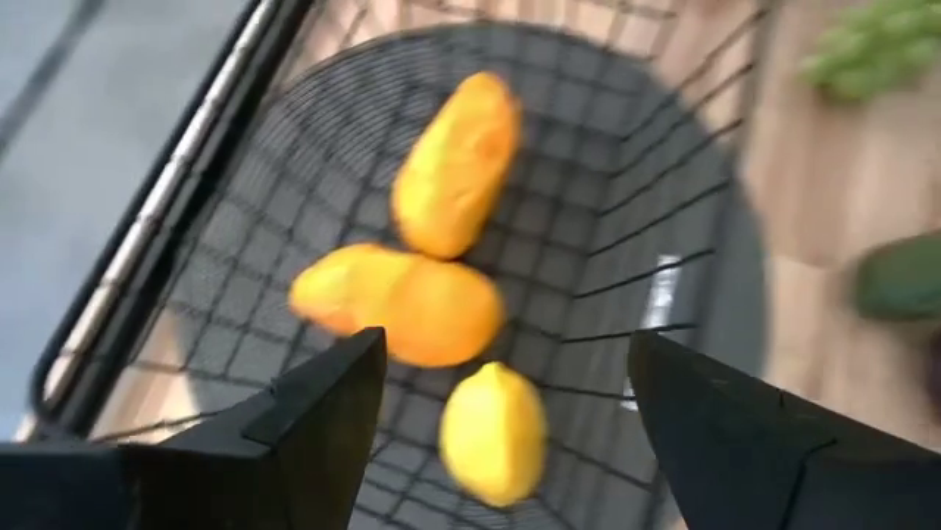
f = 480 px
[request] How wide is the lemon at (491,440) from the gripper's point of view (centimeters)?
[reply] 6.0
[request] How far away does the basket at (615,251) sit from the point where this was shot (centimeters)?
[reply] 30.0
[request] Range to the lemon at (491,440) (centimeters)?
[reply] 23.2
